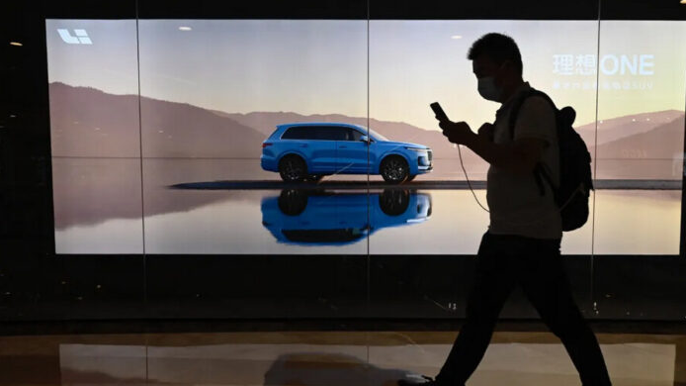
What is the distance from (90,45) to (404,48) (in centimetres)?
216

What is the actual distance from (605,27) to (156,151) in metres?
3.21

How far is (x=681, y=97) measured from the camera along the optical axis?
3.40 meters

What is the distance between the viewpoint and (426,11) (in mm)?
3399

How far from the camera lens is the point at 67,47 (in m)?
3.45

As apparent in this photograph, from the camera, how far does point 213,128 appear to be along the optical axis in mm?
3466

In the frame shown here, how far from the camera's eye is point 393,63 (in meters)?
3.44

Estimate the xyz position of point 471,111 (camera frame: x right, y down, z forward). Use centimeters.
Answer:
(89, -57, 343)

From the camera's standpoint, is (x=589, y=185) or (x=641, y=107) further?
(x=641, y=107)

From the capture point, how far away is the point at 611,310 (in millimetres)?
3552

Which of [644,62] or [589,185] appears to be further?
[644,62]

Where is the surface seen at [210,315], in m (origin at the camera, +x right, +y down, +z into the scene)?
(-0.96, 0.88, 3.61)

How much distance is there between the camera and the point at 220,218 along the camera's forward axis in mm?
3571

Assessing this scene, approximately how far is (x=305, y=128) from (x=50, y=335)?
7.15 ft

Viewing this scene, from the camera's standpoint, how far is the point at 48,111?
11.5 ft

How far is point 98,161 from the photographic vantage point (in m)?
3.54

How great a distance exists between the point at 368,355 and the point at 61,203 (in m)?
2.42

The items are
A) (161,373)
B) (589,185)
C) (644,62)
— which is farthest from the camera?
(644,62)

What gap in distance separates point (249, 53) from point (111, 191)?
1.39 meters

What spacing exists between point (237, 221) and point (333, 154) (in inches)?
32.9

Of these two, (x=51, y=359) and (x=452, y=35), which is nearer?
(x=51, y=359)

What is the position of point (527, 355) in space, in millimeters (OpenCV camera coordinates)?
(1080, 952, 2882)

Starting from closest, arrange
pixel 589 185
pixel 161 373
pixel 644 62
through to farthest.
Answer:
pixel 589 185 → pixel 161 373 → pixel 644 62
